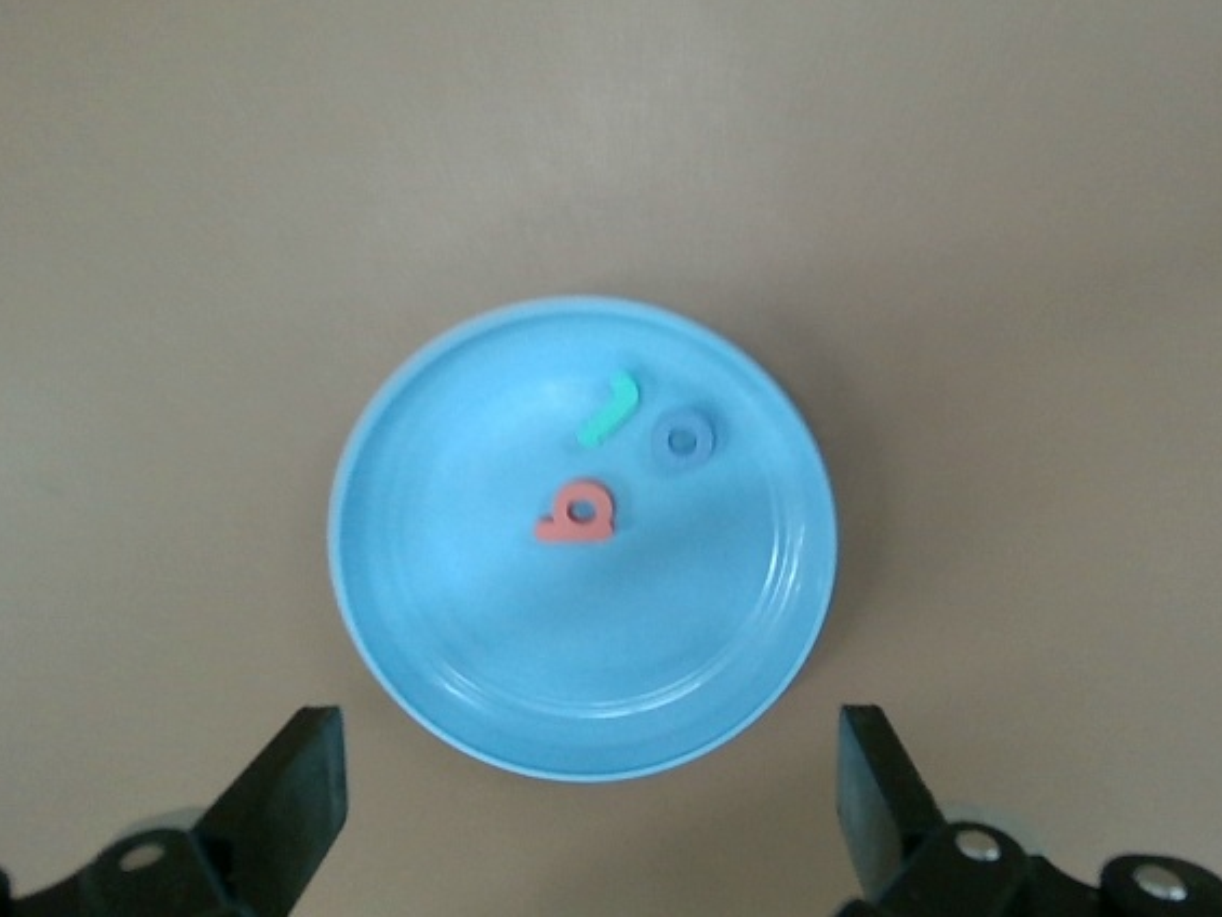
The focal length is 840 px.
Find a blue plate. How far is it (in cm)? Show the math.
Position in the image: (565, 656)
Endpoints: (329, 539), (833, 539)
Size in the image = 833 - 329 = 504 px
True size ~ 19.7 cm
Depth = focal length * true size / size in the image = 840 * 19.7 / 504 = 32.8 cm
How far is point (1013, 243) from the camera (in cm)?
33.4
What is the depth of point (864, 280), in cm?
33.6
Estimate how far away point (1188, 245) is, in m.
0.335
